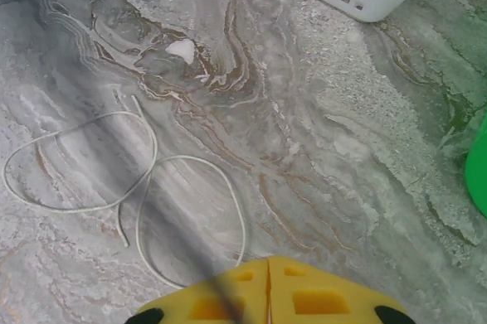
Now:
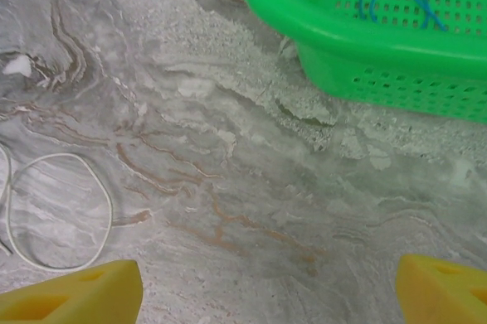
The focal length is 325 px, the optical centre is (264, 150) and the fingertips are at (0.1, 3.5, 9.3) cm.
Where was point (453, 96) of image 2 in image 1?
out of view
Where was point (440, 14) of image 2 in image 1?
out of view
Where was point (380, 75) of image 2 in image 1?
out of view
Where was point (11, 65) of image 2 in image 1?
[175, 45]
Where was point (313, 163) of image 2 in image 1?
[447, 277]
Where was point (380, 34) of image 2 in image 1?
out of view
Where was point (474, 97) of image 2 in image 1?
out of view
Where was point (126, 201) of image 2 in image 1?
[255, 239]
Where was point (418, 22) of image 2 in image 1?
out of view
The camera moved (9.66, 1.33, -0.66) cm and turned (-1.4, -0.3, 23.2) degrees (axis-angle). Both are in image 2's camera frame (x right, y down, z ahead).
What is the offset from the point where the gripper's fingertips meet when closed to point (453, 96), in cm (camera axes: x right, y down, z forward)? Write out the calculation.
In image 1: out of view, so can't triangulate
Estimated depth ≈ 15.0 cm
Right of the camera = (x - centre x) × depth / focal length = (453 - 264) × 15.0 / 325 = 8.7 cm
Down from the camera = (y - centre y) × depth / focal length = (96 - 150) × 15.0 / 325 = -2.5 cm
Offset = (right, down, depth) - fingertips = (8.7, -2.5, 15.0) - (0.1, 3.5, 9.3) = (8.6, -6.0, 5.7) cm
Would closing now pinch that exact spot? no
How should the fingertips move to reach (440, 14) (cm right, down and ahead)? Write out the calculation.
In image 1: out of view, so can't triangulate
Estimated depth ≈ 21.6 cm
Right of the camera ≈ 11.8 cm
Down from the camera ≈ -9.2 cm
Offset = (right, down, depth) - fingertips = (11.8, -9.2, 21.6) - (0.1, 3.5, 9.3) = (11.7, -12.7, 12.3) cm
Would closing now pinch that exact spot? no
